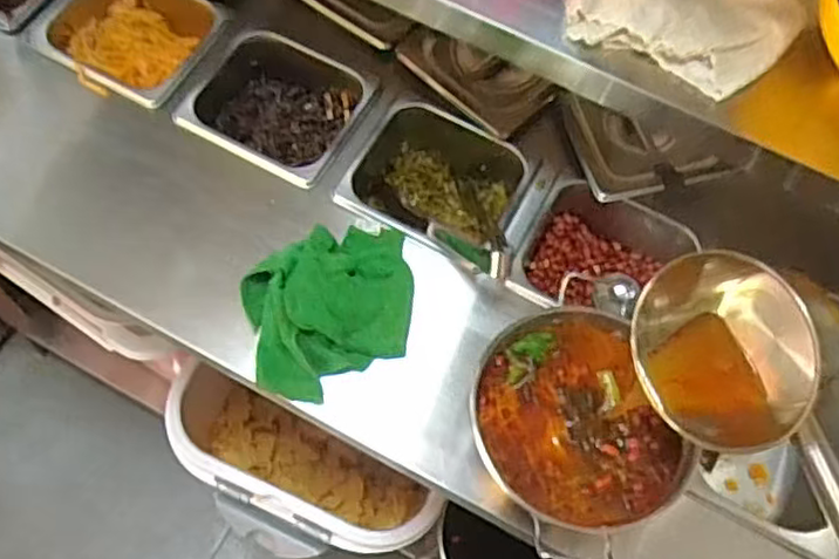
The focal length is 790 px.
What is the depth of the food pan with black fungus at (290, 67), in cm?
87.0
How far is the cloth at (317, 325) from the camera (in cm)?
72.9
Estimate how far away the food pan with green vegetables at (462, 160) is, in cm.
85.0
